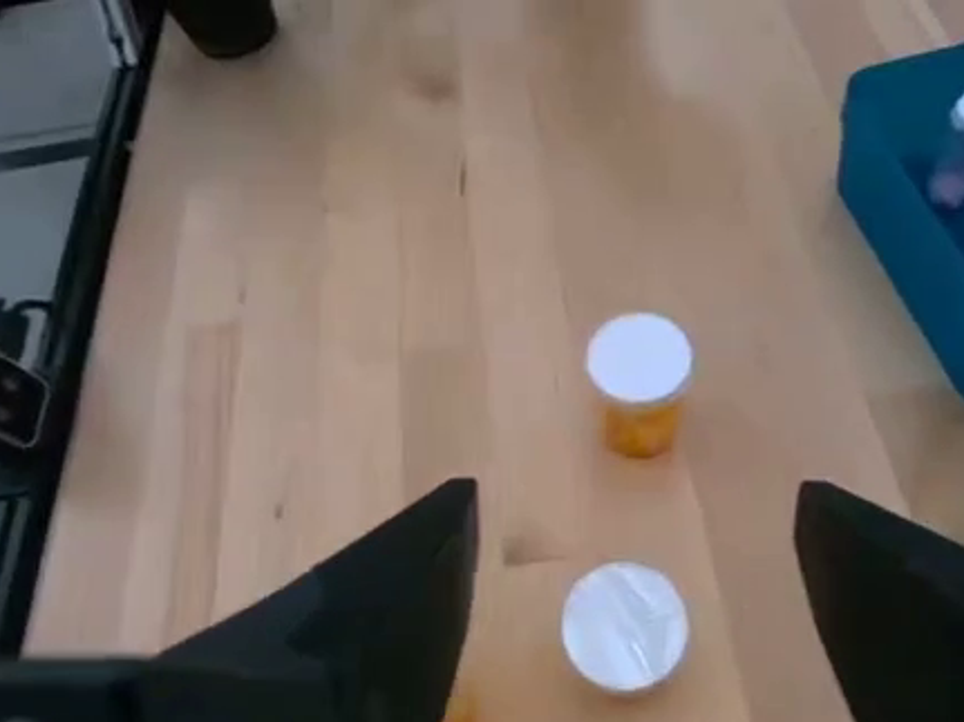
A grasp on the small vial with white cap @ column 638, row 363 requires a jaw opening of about 3.7 cm.
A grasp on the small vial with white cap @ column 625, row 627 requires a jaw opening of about 4.4 cm.
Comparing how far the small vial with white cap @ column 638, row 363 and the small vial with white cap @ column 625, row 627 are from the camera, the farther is the small vial with white cap @ column 638, row 363.
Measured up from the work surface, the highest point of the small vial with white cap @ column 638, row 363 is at 6.6 cm.
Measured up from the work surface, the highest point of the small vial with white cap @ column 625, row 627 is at 6.7 cm.
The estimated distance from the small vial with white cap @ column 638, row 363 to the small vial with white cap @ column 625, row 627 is 11.0 cm.
